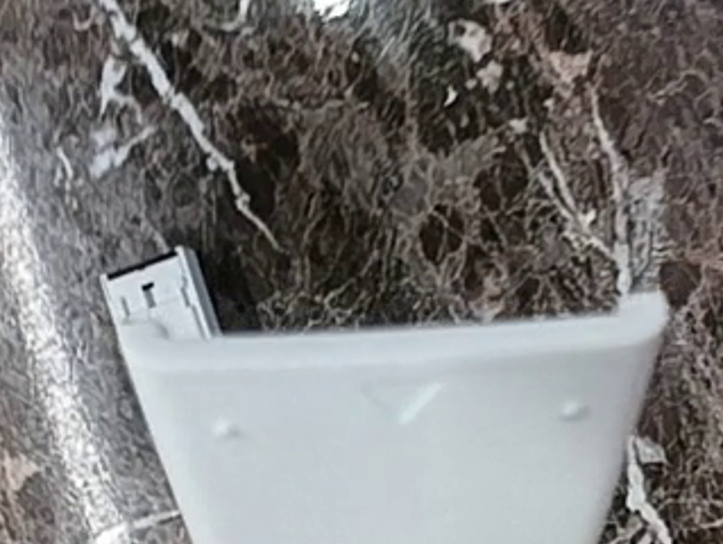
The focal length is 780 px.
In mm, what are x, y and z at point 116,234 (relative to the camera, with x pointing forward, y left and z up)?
(261, 85, 12)

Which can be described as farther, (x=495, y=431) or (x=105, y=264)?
(x=105, y=264)

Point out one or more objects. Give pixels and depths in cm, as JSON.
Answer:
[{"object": "white cover strip", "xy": [400, 504], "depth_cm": 5.7}]

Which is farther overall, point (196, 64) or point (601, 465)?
point (196, 64)

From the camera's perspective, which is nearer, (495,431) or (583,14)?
(495,431)

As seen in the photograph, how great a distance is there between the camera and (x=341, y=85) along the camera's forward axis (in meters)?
0.262

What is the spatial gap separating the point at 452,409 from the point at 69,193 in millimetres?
241

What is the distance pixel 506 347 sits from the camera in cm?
4.9

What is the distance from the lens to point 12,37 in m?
0.268

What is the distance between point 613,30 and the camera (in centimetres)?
26.0

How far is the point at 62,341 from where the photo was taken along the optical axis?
259 millimetres

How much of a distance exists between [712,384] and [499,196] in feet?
0.329

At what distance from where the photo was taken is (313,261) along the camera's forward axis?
0.258 m

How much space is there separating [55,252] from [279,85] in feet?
0.326

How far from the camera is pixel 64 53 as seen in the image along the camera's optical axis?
0.876ft

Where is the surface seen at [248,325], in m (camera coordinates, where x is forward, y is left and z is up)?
(0.257, 0.038, -0.018)

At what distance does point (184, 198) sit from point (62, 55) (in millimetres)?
75

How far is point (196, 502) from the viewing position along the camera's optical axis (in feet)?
0.189
